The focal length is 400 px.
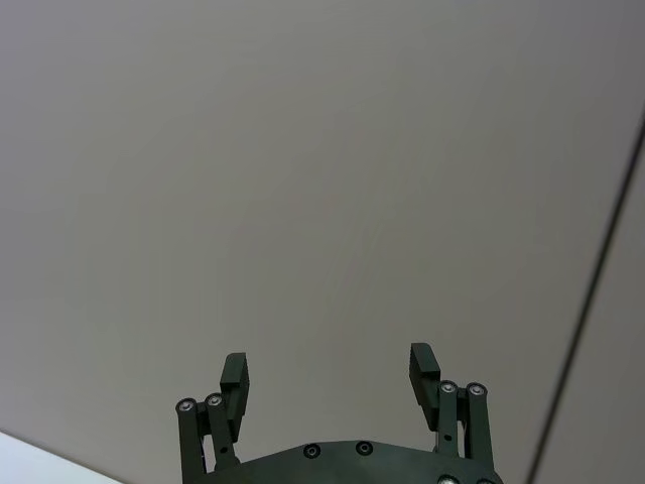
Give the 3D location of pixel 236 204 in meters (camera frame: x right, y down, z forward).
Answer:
(-0.055, -0.025, 0.259)

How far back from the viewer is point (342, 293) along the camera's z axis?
25.4 cm

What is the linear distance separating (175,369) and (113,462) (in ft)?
0.399

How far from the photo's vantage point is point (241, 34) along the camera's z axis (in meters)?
0.237

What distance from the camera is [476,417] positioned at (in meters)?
0.121

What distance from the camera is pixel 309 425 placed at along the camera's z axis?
27.4 centimetres

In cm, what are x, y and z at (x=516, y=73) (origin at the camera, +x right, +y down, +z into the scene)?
(10.4, -9.0, 20.9)

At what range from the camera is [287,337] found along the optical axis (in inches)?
10.55

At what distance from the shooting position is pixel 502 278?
23.0cm

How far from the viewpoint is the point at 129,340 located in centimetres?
30.1

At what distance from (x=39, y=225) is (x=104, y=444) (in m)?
0.189

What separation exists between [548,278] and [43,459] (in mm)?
429

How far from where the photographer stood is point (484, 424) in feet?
0.394

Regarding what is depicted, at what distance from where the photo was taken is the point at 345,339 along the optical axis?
0.849 ft

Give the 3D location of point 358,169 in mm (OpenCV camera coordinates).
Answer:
(22, -43, 237)

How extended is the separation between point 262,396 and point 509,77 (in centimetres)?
25.3

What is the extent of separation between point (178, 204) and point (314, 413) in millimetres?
171

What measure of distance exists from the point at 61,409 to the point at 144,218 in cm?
20.3
